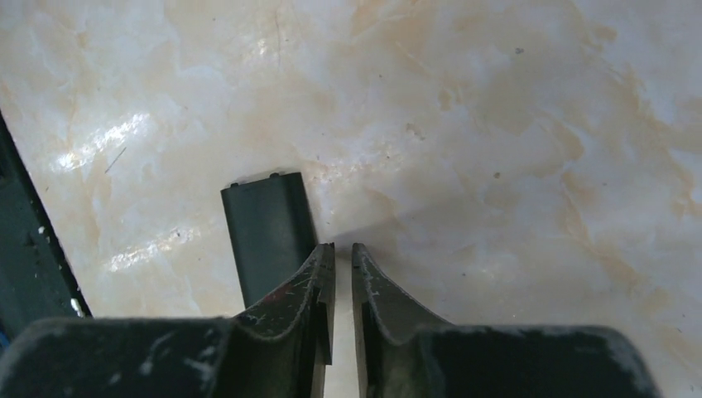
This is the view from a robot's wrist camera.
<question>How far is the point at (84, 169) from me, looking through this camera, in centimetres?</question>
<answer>About 18.3 cm</answer>
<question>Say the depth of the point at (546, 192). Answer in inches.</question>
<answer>About 5.1 in</answer>
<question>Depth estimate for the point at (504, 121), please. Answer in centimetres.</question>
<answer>About 12.9 cm</answer>
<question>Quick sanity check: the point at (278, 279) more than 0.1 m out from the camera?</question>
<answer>Yes</answer>
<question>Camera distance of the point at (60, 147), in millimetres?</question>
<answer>About 184 mm</answer>
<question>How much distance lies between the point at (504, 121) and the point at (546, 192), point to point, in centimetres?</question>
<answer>About 3.0 cm</answer>
